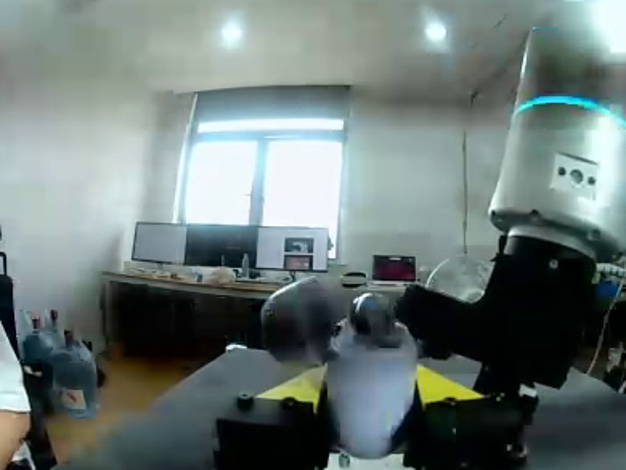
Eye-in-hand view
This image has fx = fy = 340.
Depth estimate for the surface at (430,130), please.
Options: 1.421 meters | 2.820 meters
2.820 meters
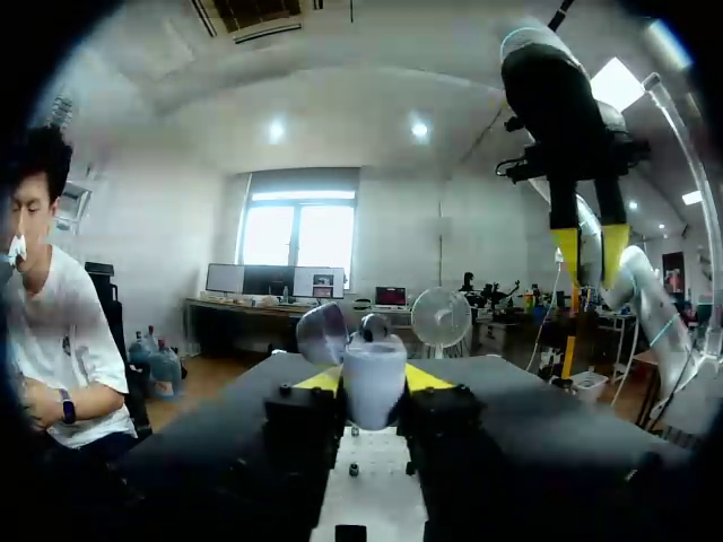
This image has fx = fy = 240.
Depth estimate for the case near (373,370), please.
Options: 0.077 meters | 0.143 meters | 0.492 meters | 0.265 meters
0.077 meters
